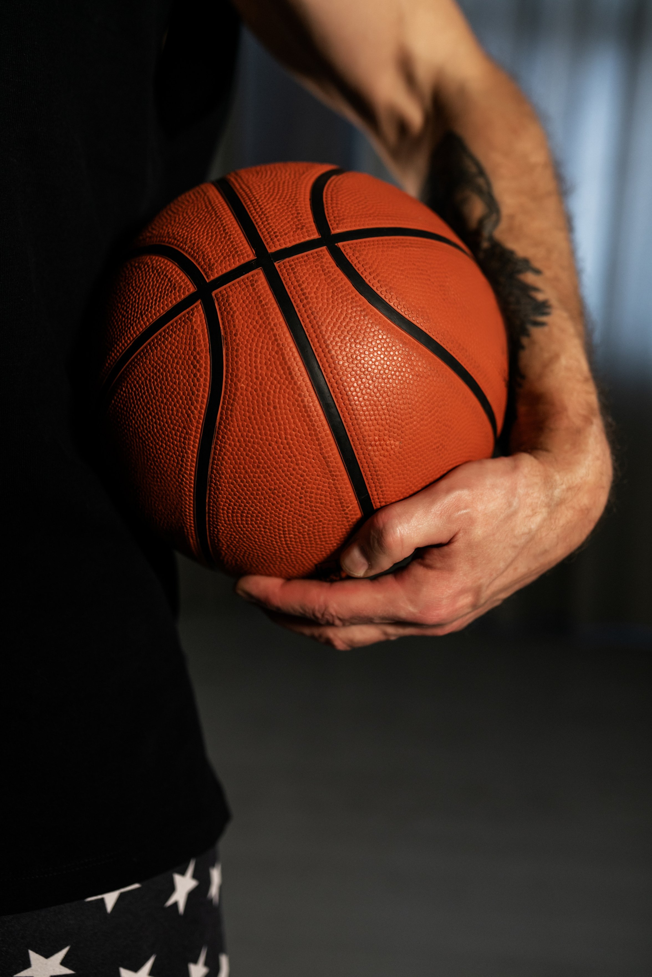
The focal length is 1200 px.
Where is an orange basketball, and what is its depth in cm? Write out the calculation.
Position in the image: (294, 362)
Endpoints: (139, 506), (447, 228)
Apparent size = sqrt((447 - 139)^2 + (506 - 228)^2) = 415 px
Physical size ≈ 24.0 cm
Distance from the camera = focal length * physical size / apparent size = 1200 * 24.0 / 415 = 69.4 cm
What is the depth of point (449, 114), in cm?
82.8
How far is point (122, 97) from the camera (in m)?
0.731
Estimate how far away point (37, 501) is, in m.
0.655
